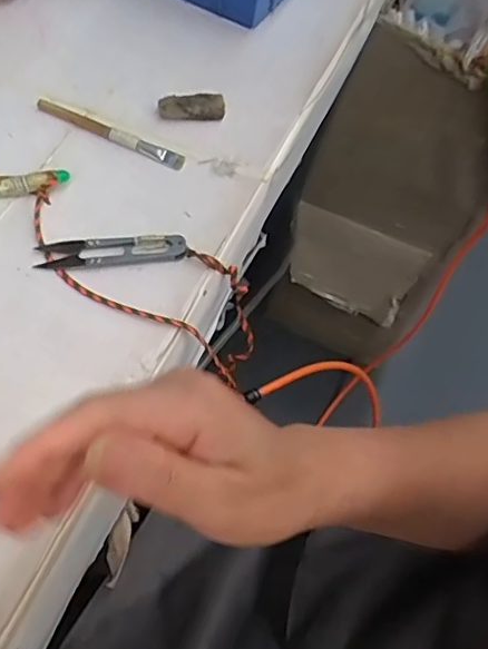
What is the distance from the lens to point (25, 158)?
18.57 inches

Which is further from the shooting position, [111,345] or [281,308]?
[281,308]

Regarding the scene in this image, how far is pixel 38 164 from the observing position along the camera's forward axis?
47.1cm

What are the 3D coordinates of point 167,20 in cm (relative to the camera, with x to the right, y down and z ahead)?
(-7.7, -30.4, 62.6)

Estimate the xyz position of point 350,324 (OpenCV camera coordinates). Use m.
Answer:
(0.210, 0.000, 1.240)

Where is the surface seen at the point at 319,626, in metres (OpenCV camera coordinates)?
(0.057, 0.228, 0.466)

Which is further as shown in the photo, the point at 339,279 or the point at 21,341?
the point at 339,279

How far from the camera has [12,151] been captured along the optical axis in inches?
18.76

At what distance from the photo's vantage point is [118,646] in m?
0.461

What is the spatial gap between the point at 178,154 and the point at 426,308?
71.1 cm

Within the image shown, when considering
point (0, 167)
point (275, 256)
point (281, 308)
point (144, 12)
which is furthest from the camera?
point (281, 308)

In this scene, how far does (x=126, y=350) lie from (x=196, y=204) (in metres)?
0.132

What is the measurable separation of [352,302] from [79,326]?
28.22 inches

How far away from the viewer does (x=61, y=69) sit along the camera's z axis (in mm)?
512

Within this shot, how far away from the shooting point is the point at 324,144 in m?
0.900

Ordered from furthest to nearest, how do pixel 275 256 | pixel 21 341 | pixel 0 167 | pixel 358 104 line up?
pixel 275 256
pixel 358 104
pixel 0 167
pixel 21 341

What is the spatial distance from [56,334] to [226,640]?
25.3 cm

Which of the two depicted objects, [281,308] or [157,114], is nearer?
[157,114]

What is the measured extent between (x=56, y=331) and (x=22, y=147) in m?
0.169

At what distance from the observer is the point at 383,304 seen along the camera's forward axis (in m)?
1.033

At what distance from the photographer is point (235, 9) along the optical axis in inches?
22.57

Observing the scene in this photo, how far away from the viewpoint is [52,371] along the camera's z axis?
389 millimetres

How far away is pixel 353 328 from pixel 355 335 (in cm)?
2.2
